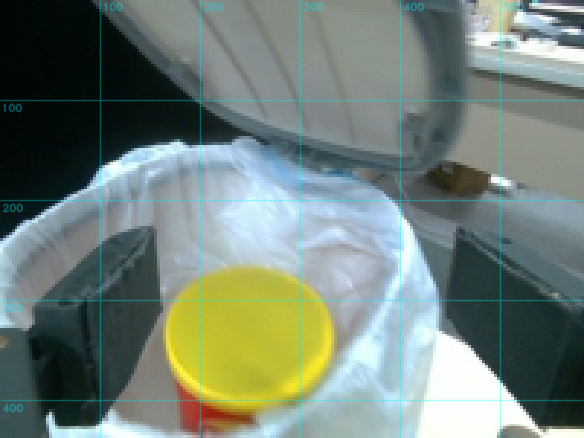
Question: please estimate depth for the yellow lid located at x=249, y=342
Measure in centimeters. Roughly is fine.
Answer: Approximately 16cm.

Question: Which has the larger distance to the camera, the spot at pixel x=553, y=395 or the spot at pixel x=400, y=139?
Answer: The spot at pixel x=400, y=139.

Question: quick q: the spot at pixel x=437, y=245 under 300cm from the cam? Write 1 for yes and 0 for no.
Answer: 1

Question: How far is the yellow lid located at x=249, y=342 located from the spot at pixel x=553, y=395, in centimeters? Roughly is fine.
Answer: Approximately 11cm.

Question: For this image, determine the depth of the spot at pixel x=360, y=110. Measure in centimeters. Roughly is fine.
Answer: Approximately 21cm.

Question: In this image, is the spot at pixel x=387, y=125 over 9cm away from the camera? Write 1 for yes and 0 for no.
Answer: 1

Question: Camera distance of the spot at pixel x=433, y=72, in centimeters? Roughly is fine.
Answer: Approximately 16cm.

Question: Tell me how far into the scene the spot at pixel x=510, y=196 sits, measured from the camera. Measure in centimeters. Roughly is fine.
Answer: Approximately 187cm.

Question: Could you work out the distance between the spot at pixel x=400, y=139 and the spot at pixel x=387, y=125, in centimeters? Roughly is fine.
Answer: Approximately 1cm.

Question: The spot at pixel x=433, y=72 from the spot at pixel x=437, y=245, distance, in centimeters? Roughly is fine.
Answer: Approximately 149cm.

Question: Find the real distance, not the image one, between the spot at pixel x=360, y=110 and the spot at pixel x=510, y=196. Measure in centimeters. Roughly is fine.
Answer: Approximately 191cm.

